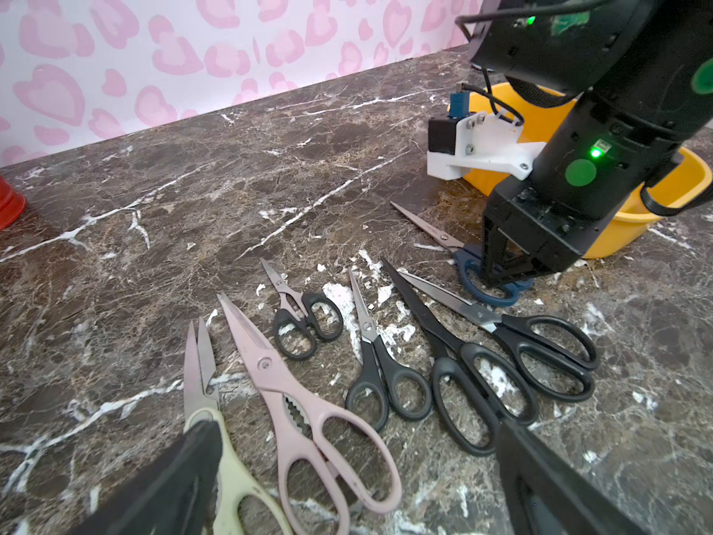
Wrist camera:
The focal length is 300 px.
For pixel <619, 454> and pixel <251, 196>, which is farther from the camera?
Answer:
pixel <251, 196>
How far back from the lens is pixel <205, 54>? Use centimetres.
Answer:
49.0 centimetres
How far is pixel <251, 196> from pixel <165, 231>? Use centimetres.
Answer:
10.1 centimetres
Find out if pixel <415, 205> is farther than 30 centimetres from the camera
Answer:
yes
